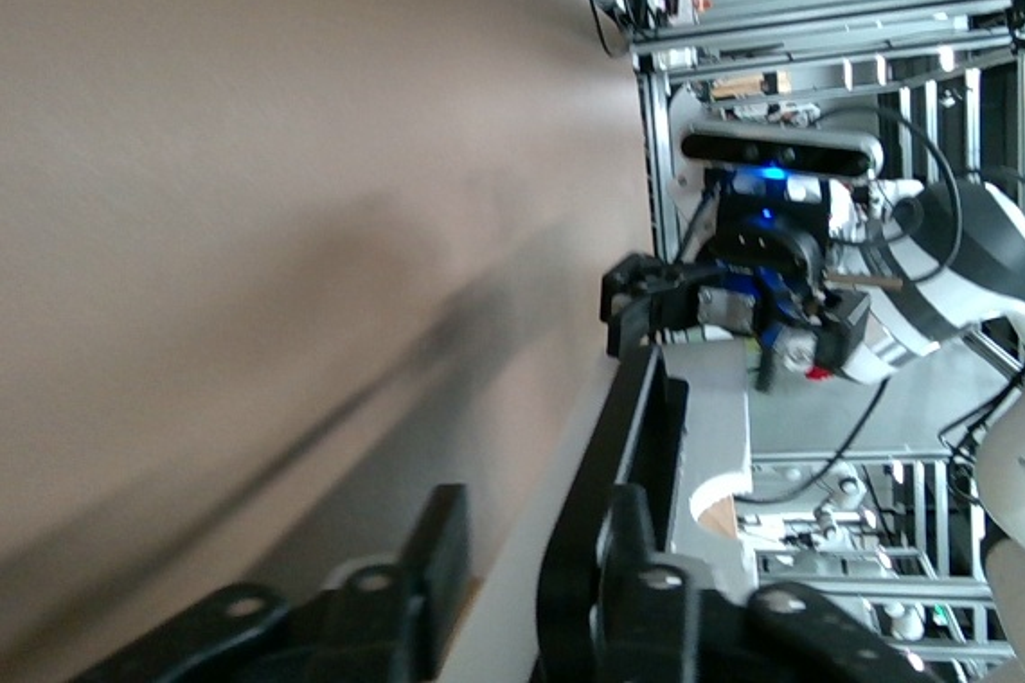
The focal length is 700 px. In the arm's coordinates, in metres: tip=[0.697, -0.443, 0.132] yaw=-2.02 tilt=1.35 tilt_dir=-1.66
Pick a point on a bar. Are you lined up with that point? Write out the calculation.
Bar: pixel (612, 430)
Where the gripper would land if lowered straight down: (60, 517)
Offset right in the image ≈ 0.024 m
Offset up in the image ≈ 0.022 m
Image right, in the arm's axes = (cos(yaw), sin(yaw)) = (cos(-2.02), sin(-2.02)) = (-0.434, -0.901)
Image up, in the arm's axes = (-sin(yaw), cos(yaw)) = (0.901, -0.434)
Move = offset right · image right + offset up · image up = 0.024 · (-0.434, -0.901) + 0.022 · (0.901, -0.434) = (0.009, -0.031) m
Target = tip + move = (0.697, -0.443) + (0.009, -0.031) = (0.706, -0.474) m
Length of the move = √(0.009² + (-0.031)²) = 0.032 m
Lined up (within 0.02 m)? 0.032 ≥ 0.02, so no
